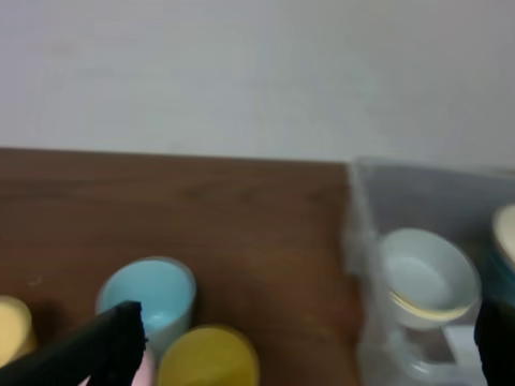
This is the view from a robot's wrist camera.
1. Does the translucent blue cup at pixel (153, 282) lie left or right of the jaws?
left
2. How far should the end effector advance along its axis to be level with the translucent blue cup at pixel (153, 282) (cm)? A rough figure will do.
approx. 20 centimetres
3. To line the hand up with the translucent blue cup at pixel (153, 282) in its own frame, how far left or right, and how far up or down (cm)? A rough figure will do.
left by 15 centimetres, down by 16 centimetres
